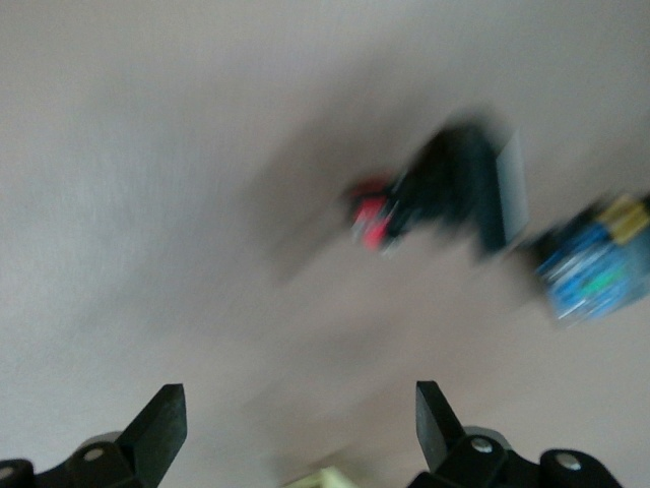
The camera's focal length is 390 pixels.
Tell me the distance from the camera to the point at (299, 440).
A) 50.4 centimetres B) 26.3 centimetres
B
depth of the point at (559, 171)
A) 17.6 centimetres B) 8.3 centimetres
A
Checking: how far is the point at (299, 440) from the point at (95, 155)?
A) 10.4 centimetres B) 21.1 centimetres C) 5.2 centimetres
B
